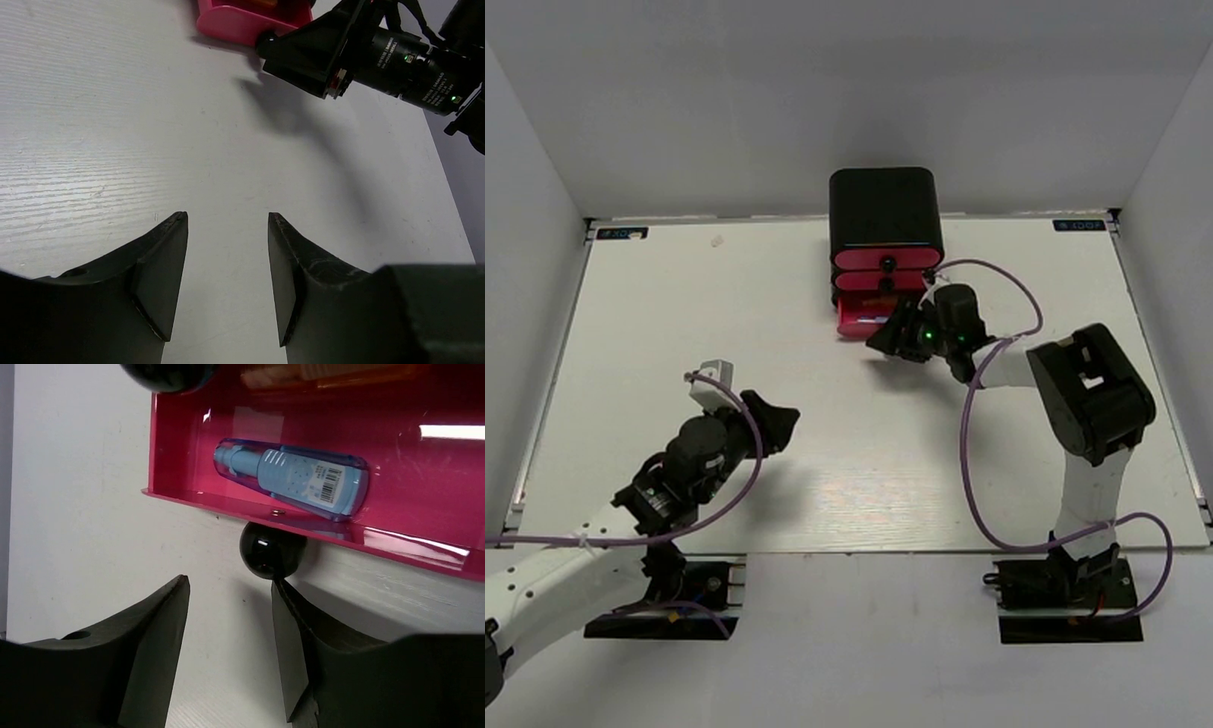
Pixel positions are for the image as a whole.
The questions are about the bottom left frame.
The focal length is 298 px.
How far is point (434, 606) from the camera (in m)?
0.118
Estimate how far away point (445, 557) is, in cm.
10.6
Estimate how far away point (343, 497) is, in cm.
11.9
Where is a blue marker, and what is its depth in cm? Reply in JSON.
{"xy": [292, 478], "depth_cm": 13.1}
